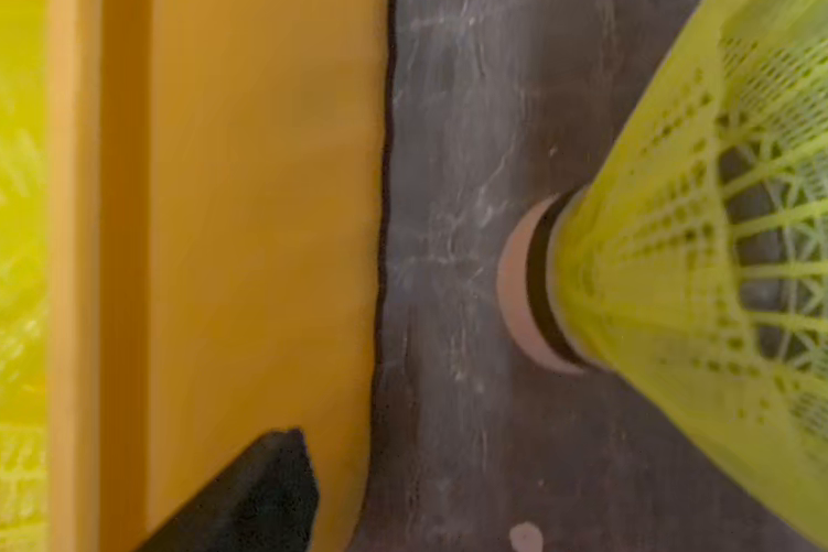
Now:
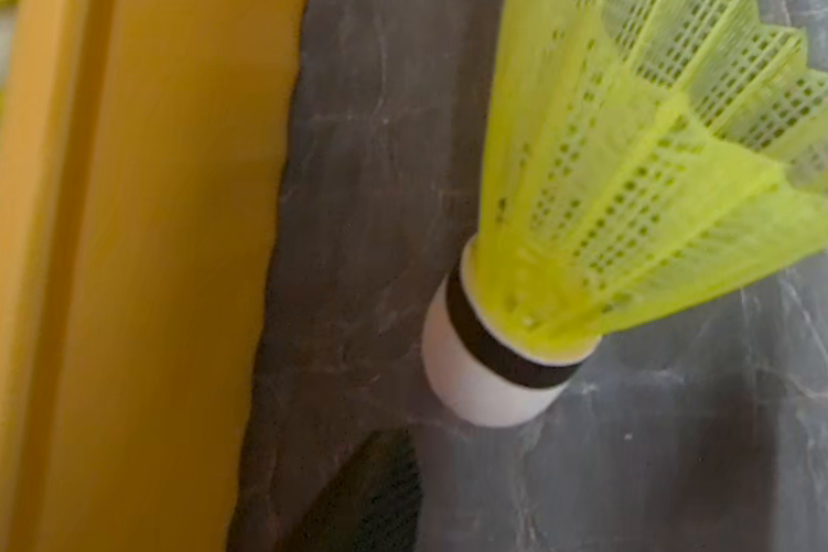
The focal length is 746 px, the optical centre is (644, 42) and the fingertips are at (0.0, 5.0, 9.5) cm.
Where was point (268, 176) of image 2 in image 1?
[365, 78]
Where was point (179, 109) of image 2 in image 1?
[240, 10]
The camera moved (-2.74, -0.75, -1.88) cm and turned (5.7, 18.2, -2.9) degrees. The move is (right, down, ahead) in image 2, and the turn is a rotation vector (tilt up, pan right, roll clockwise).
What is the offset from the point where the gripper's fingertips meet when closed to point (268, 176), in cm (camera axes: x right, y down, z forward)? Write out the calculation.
Same point in image 1: (365, 78)
Lens distortion: small
Corrected for the turn = (365, 78) rotated by (-5.7, -18.2, 2.9) degrees = (37, 144)
Parallax in x = 37 − 268 = -231 px
Pixels from centre = 37 − 644 = -607 px
Depth = (focal length × move right − pixels from centre × move ahead) / parallax = (746 × (-2.74) − (-607) × (-1.88)) / (-231) = (-2044.04 − 1141.16) / (-231) = -3185.2 / (-231) = 13.8 cm
Right of the camera ≈ -7.0 cm
Down from the camera ≈ 2.3 cm
Offset = (right, down, depth) − fingertips = (-7.0, 2.3, 13.8) − (0.0, 5.0, 9.5) = (-7.0, -2.7, 4.3) cm
Between the fingers? no
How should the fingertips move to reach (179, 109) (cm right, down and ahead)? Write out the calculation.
Same point in image 1: (240, 10)
Lens distortion: small
Corrected for the turn = (240, 10) rotated by (-5.7, -18.2, 2.9) degrees = (-144, 53)
Parallax in x = -144 − 179 = -323 px
Pixels from centre = -144 − 644 = -788 px
Depth = (focal length × move right − pixels from centre × move ahead) / parallax = (746 × (-2.74) − (-788) × (-1.88)) / (-323) = (-2044.04 − 1481.44) / (-323) = -3525.48 / (-323) = 10.9 cm
Right of the camera = (x − centre x) × depth / focal length = (179 − 644) × 10.9 / 746 = -6.8 cm
Down from the camera = (y − centre y) × depth / focal length = (109 − 42) × 10.9 / 746 = 1.0 cm
Offset = (right, down, depth) − fingertips = (-6.8, 1.0, 10.9) − (0.0, 5.0, 9.5) = (-6.8, -4.0, 1.4) cm
Between the fingers? no
